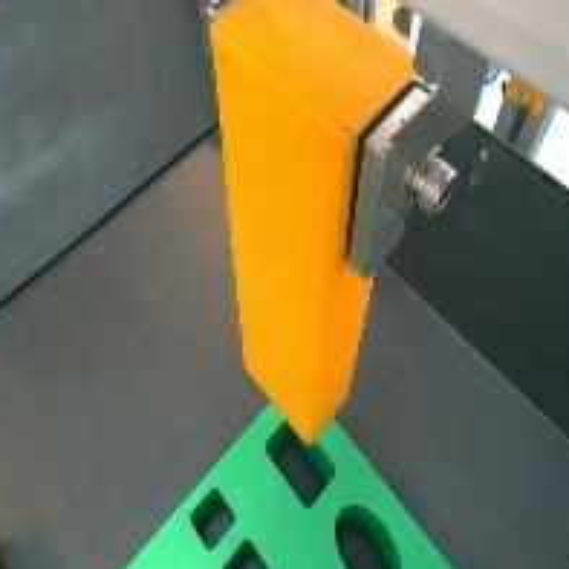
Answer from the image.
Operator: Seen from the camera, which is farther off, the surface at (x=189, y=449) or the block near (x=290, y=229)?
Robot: I think the surface at (x=189, y=449).
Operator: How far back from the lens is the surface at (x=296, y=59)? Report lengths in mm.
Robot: Somewhere near 120 mm.
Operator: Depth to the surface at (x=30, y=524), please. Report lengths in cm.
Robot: Roughly 38.9 cm from the viewpoint.
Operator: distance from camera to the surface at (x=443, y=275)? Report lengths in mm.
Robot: Depth: 456 mm.
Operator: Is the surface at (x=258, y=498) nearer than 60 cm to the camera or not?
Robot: yep
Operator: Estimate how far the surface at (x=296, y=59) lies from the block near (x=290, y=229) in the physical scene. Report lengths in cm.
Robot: It's about 4.0 cm.
